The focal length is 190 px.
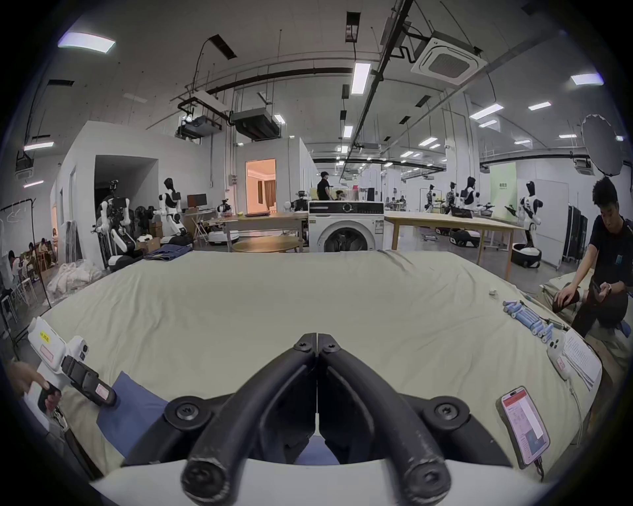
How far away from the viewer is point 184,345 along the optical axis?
31.0 cm

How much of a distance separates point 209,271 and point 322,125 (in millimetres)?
9081

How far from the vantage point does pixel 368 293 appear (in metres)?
0.55

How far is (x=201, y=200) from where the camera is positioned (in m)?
4.80

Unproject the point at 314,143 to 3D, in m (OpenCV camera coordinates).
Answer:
(-0.092, -5.119, 7.819)

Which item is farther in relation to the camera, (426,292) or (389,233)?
(389,233)

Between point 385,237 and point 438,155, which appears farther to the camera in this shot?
point 438,155

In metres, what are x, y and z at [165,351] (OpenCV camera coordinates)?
(-0.323, 0.212, 0.279)

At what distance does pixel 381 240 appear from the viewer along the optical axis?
1.42 metres

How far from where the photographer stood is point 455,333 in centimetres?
32.9

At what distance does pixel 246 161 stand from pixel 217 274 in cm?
645.0

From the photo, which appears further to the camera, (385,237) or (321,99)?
(321,99)

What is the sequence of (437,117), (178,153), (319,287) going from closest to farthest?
(319,287) → (178,153) → (437,117)

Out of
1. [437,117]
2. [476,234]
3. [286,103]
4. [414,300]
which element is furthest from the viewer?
[286,103]

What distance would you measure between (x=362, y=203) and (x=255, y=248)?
3.417 feet

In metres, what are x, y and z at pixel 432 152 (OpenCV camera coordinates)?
(5.069, -4.398, 6.377)

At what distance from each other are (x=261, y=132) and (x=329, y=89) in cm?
314.0

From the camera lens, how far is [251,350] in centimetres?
32.8

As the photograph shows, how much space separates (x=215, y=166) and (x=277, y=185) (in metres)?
2.25

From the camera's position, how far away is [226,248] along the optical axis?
3.47 m

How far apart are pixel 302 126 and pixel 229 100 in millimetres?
4109

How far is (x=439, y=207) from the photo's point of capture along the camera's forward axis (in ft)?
18.02

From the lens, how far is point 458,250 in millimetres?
3131
